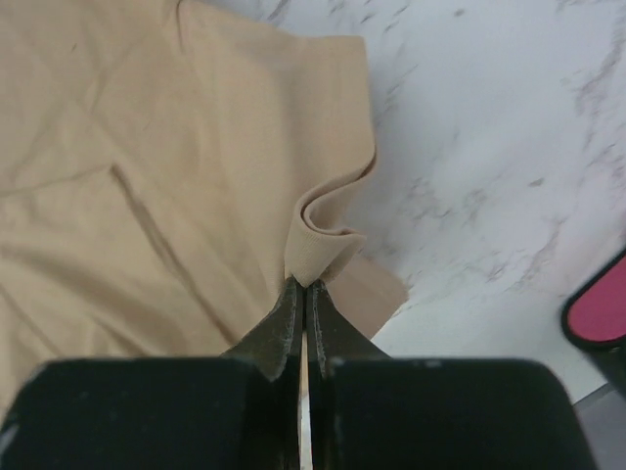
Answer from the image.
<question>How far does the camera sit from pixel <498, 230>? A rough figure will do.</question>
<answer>Approximately 31 centimeters</answer>
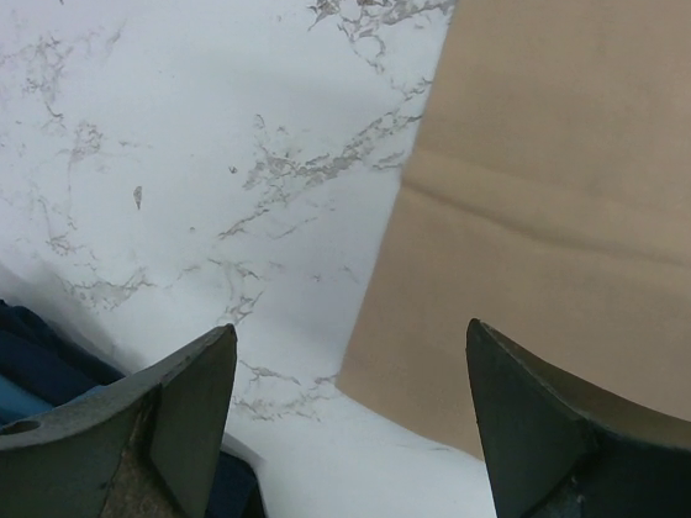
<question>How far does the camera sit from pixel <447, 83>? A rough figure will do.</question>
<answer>Approximately 18 centimeters</answer>
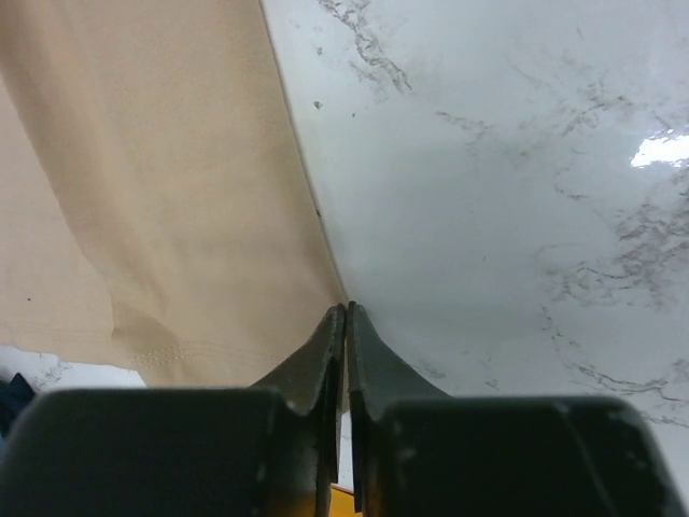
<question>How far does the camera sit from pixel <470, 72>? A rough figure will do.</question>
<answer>Approximately 11 centimeters</answer>
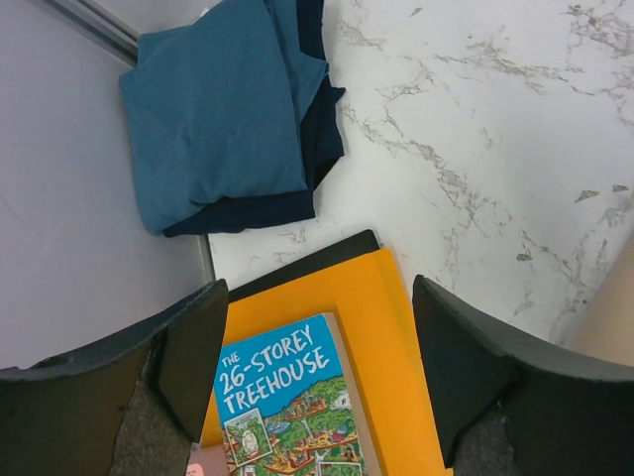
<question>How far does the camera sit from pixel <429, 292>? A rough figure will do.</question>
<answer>Approximately 13 centimeters</answer>
